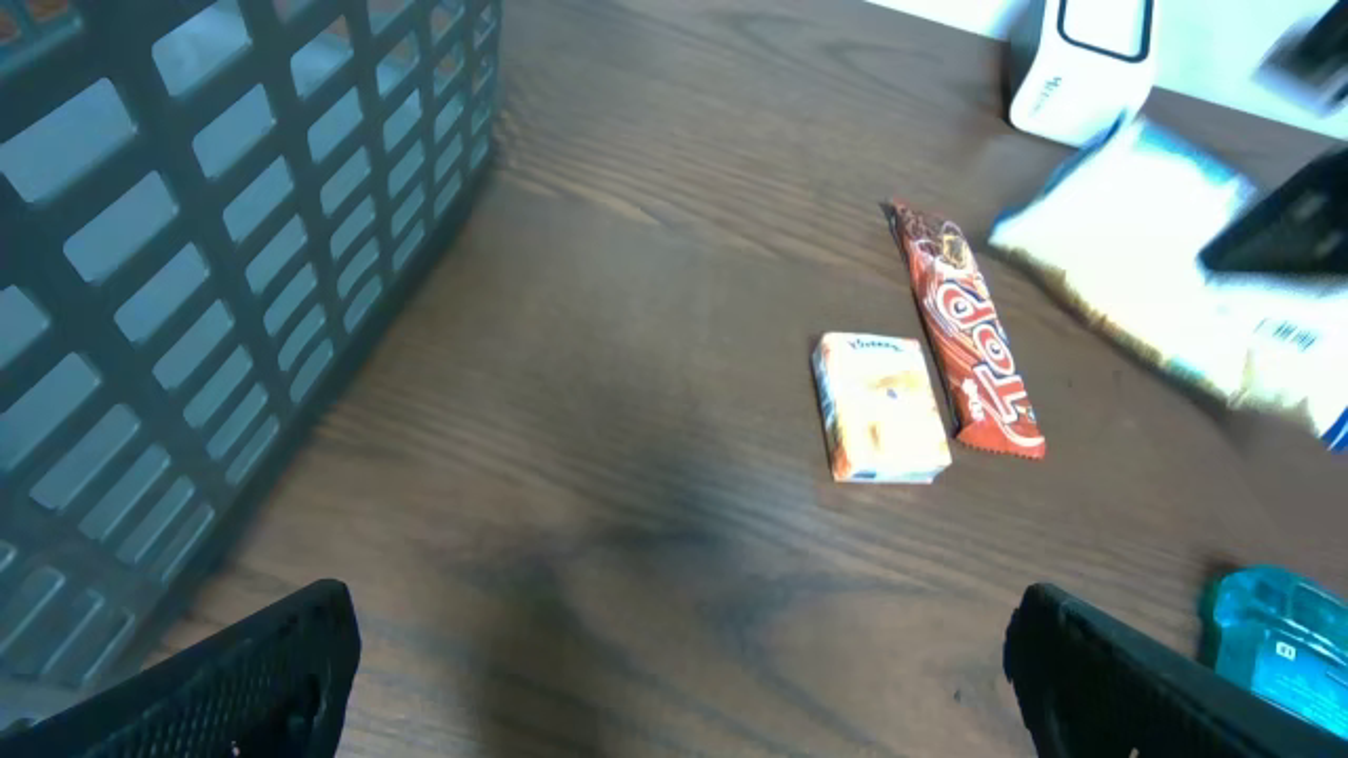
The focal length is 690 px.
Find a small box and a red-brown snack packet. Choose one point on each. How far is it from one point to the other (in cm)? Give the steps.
Small box: at (877, 401), depth: about 33.4 cm
Red-brown snack packet: at (984, 386), depth: about 35.8 cm
Difference across the image: about 6.4 cm
Depth difference = 35.8 - 33.4 = 2.4 cm
Total distance = sqrt(difference across the image^2 + depth difference^2) = sqrt(6.4^2 + 2.4^2) = 6.8 cm
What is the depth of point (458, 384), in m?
0.32
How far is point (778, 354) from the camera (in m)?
0.37
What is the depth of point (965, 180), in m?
0.48
